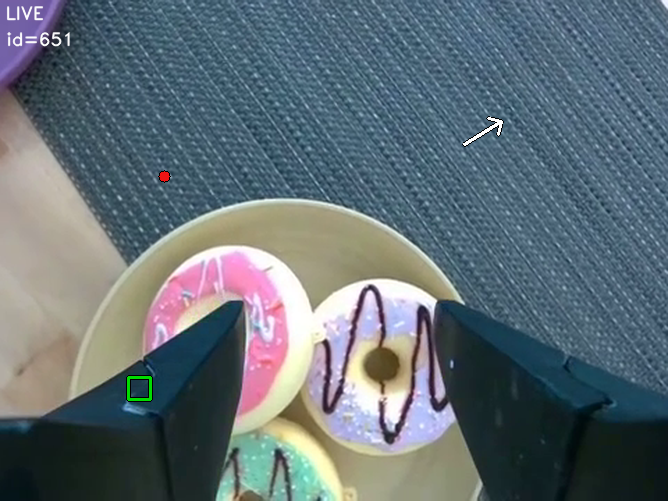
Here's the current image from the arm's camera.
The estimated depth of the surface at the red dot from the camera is 9 inches.
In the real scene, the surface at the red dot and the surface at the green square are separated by 8 inches, point to point.
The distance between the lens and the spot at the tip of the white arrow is 10 inches.
